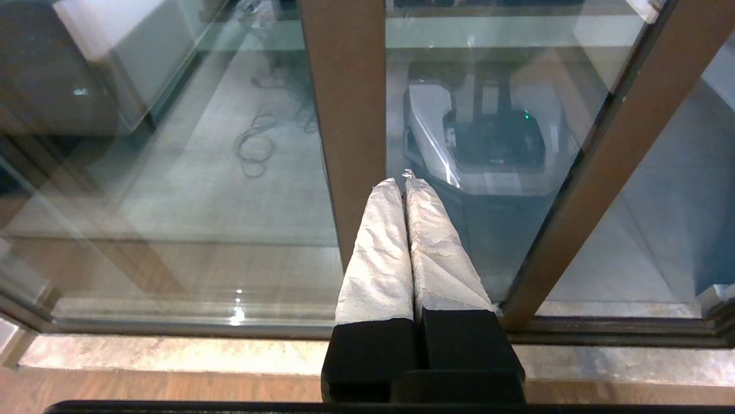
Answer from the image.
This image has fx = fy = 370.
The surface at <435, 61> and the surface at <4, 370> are 1.49 metres apart.
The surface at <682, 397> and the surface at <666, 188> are 0.61 metres apart.
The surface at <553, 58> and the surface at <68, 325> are 1.47 metres apart.
